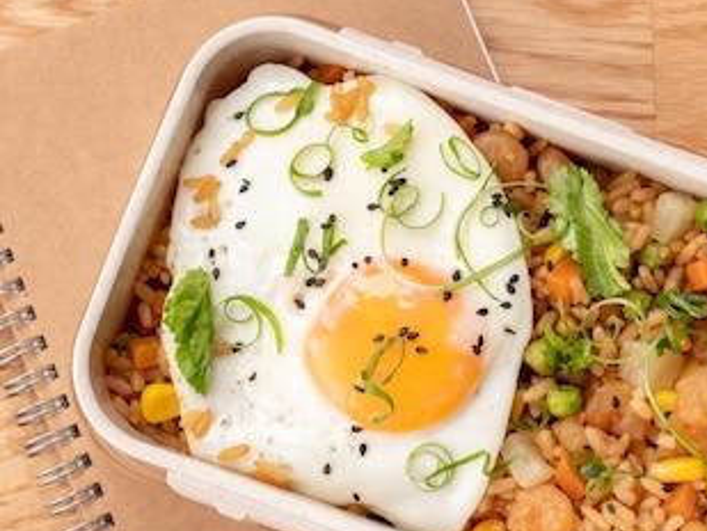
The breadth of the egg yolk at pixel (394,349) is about 0.044 meters.
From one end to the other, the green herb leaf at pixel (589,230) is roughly 0.036 meters.
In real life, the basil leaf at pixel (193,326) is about 0.032 meters long.
